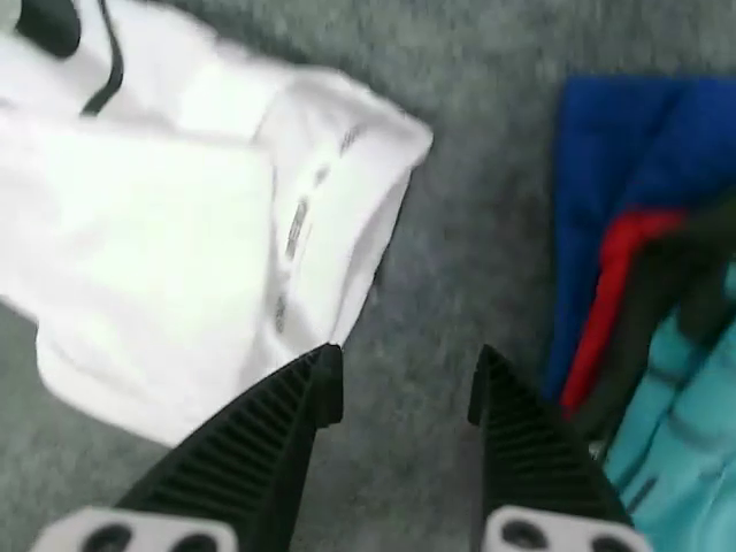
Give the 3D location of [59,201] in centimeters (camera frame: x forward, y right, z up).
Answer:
(20.0, -12.3, 2.9)

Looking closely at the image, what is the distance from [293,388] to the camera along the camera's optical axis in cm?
11.4

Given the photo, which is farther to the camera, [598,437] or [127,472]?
[127,472]

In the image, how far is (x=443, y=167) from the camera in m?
0.215

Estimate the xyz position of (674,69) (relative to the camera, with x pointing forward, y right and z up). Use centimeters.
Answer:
(21.6, 12.2, 8.6)

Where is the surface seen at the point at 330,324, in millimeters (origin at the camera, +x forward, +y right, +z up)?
(208, -20, -19)

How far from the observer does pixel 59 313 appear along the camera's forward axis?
20.7 centimetres

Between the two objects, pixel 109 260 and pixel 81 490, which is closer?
pixel 109 260

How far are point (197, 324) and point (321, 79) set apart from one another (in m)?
0.108

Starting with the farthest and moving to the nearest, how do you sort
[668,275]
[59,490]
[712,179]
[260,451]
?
[59,490]
[712,179]
[668,275]
[260,451]

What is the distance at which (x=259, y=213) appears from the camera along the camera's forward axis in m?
0.201

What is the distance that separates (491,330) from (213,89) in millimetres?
151

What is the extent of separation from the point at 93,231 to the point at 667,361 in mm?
207

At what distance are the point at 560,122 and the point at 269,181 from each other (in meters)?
0.120

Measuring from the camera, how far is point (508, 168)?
0.217 meters

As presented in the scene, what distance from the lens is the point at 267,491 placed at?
0.085m

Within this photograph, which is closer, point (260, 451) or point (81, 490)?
point (260, 451)

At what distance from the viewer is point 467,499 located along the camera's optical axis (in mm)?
247

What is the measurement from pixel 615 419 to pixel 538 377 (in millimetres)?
65

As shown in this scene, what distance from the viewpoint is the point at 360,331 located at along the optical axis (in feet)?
0.741

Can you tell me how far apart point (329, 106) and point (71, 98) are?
0.321 feet

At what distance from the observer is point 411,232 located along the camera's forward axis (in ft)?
0.720

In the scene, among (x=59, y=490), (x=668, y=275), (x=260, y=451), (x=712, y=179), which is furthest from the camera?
(x=59, y=490)
